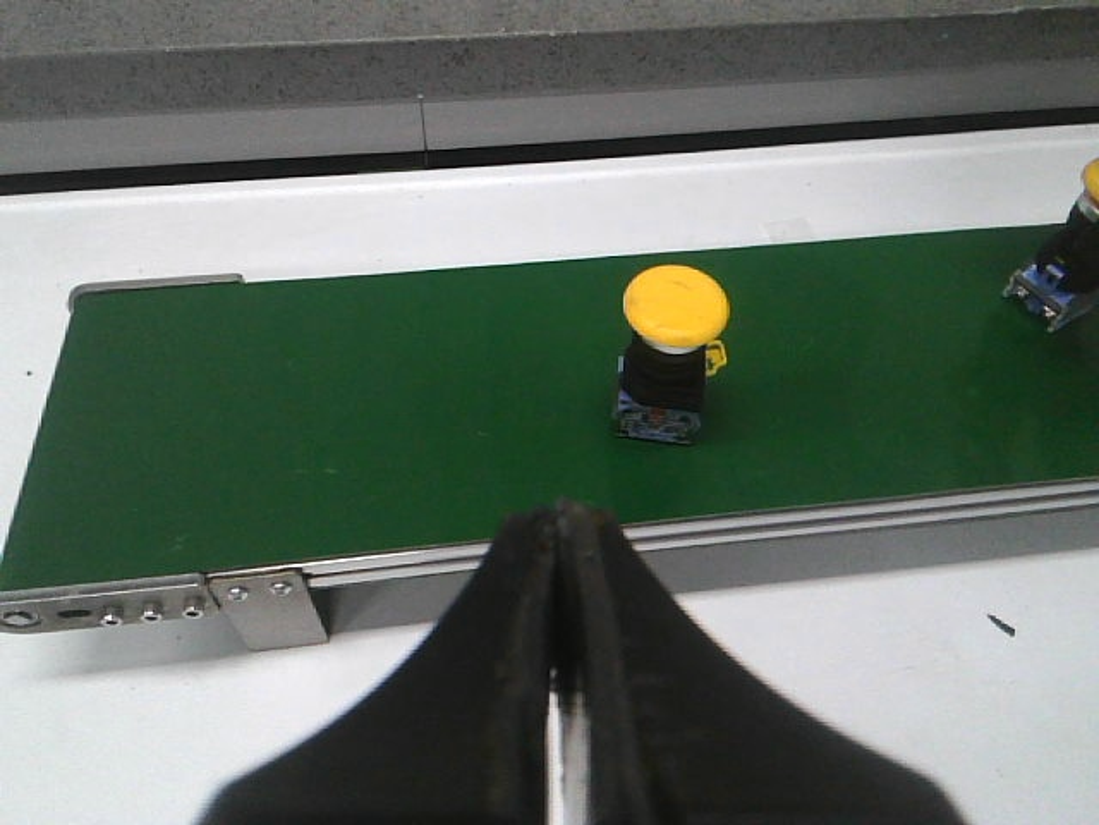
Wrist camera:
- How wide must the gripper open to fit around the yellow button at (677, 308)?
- 3.8 centimeters wide.
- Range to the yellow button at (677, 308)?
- I'd say 30.2 centimeters.
